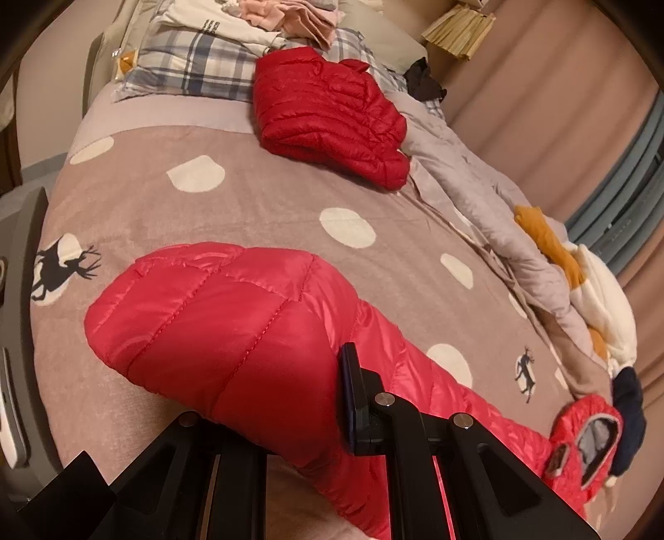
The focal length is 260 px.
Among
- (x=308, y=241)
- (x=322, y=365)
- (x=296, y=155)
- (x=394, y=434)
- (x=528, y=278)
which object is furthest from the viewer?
(x=528, y=278)

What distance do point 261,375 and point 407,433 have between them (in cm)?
4.6

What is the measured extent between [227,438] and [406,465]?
0.050 meters

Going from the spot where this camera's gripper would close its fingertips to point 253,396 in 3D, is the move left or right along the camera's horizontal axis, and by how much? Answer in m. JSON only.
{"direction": "left", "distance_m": 0.022}

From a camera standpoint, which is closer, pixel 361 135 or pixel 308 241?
pixel 308 241

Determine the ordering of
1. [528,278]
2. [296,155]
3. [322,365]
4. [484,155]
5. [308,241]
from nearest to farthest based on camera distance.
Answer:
[322,365]
[308,241]
[296,155]
[528,278]
[484,155]

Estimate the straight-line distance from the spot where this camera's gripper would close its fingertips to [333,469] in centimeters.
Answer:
6.1

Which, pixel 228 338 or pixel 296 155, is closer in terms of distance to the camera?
pixel 228 338

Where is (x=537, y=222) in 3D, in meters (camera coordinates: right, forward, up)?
(0.610, 0.557, 0.188)

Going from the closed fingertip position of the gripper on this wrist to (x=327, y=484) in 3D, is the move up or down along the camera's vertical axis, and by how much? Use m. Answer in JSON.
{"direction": "down", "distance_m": 0.047}

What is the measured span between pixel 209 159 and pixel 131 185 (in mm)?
101

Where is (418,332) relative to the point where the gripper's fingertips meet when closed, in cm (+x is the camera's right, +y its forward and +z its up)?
(8.3, 9.9, -0.9)

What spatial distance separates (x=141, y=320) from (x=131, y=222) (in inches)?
5.76

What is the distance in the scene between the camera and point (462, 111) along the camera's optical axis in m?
0.998

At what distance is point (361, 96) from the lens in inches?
14.24

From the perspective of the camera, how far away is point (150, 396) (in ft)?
0.354

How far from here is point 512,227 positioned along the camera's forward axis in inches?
20.13

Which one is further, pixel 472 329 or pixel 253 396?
pixel 472 329

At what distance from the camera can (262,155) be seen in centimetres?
30.1

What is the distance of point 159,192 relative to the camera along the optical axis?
0.188m

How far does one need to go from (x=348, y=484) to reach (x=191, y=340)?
0.280 ft

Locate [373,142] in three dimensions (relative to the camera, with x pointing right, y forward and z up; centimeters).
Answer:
(7.0, 36.3, 23.0)

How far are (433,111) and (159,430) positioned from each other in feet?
4.011

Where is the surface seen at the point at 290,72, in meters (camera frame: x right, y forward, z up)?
(-0.067, 0.320, 0.360)

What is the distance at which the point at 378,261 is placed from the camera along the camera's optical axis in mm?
267

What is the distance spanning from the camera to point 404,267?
0.922 ft

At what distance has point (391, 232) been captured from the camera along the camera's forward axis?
316mm
